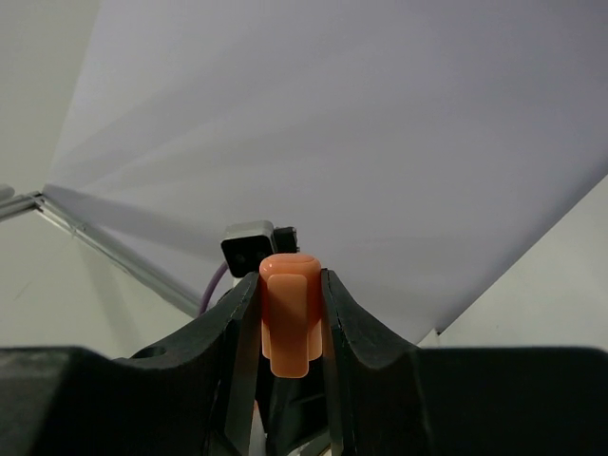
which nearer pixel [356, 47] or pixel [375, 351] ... Pixel [375, 351].
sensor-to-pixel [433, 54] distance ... 24.3 inches.
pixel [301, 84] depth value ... 26.9 inches.
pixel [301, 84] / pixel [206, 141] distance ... 9.1 inches.
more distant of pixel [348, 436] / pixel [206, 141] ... Pixel [206, 141].
